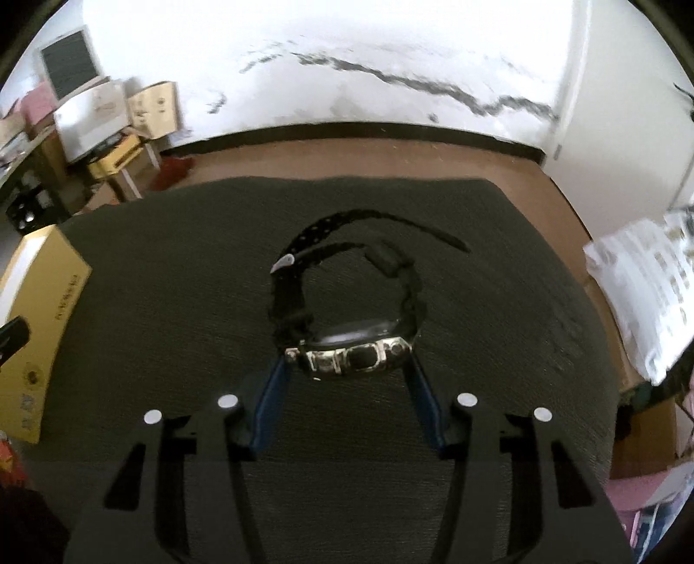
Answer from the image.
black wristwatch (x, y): (351, 342)
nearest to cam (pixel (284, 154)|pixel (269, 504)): pixel (269, 504)
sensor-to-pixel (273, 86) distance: 42.4 inches
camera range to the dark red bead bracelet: no dark red bead bracelet in view
